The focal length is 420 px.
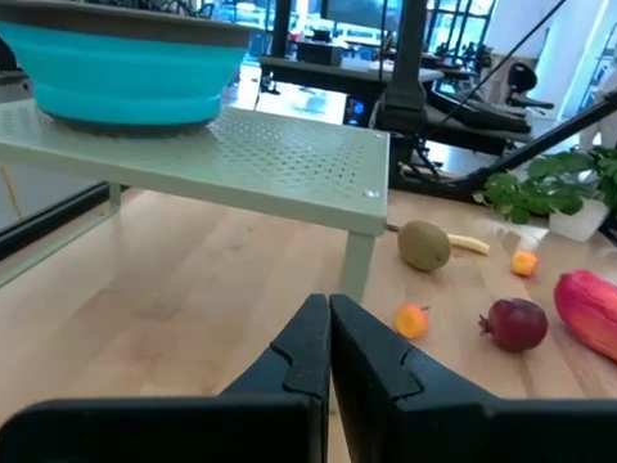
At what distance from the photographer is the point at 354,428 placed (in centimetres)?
8.0

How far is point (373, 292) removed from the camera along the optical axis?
43.1cm

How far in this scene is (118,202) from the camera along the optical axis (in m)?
0.515

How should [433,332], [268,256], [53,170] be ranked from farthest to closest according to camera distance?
[268,256] → [433,332] → [53,170]

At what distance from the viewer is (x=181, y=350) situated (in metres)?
0.318

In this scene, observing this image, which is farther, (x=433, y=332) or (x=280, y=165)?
(x=433, y=332)

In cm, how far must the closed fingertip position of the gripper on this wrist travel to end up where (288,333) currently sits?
3.0

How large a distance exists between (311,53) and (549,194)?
81.8 centimetres

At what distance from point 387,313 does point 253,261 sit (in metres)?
0.150

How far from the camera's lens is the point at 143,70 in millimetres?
254

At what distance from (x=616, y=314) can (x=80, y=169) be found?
438 mm

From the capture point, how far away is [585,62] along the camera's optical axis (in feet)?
13.649

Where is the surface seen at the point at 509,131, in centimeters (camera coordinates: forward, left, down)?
(104.0, -49.1, -24.3)

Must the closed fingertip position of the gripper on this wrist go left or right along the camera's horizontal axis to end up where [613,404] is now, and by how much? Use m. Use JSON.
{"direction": "right", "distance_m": 0.022}

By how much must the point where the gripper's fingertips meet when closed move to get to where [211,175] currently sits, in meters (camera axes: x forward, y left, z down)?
(0.127, 0.060, -0.052)

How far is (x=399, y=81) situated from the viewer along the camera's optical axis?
0.705 metres

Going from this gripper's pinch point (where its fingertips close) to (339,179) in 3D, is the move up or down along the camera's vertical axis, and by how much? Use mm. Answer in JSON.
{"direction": "up", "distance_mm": 53}

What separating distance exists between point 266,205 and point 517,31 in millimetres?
5260

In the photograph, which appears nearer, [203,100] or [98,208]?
[203,100]

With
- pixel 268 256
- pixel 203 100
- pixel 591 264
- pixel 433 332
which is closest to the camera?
pixel 203 100

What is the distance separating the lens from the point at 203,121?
31.7 cm

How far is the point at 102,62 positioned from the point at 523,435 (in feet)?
0.908

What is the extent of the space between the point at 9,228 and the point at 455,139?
992mm

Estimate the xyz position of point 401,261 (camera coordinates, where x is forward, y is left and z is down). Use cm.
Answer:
(49.8, -11.0, 3.6)

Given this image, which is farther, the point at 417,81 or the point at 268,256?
the point at 417,81

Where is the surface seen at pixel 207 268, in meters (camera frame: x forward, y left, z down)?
(0.427, 0.105, 0.038)

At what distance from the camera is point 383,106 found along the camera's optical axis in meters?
0.706
